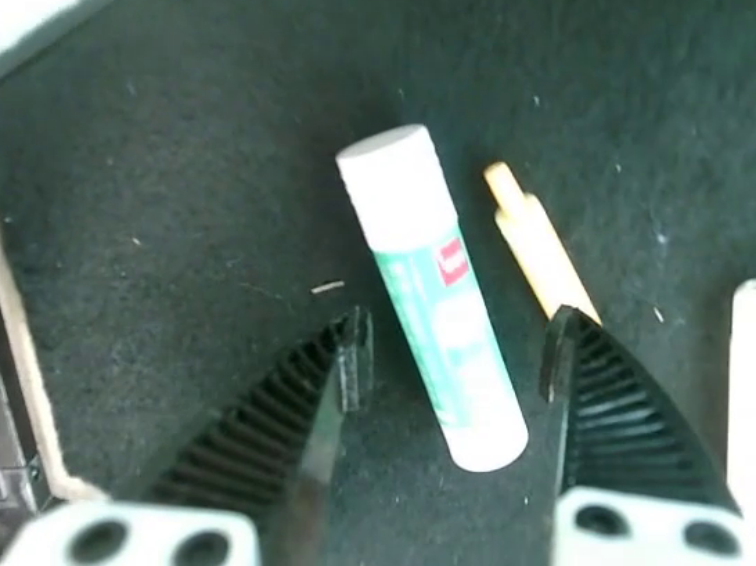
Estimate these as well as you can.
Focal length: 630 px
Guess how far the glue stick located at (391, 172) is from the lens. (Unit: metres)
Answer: Its depth is about 0.131 m.
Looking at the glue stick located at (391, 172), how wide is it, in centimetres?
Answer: My estimate is 1.9 cm.
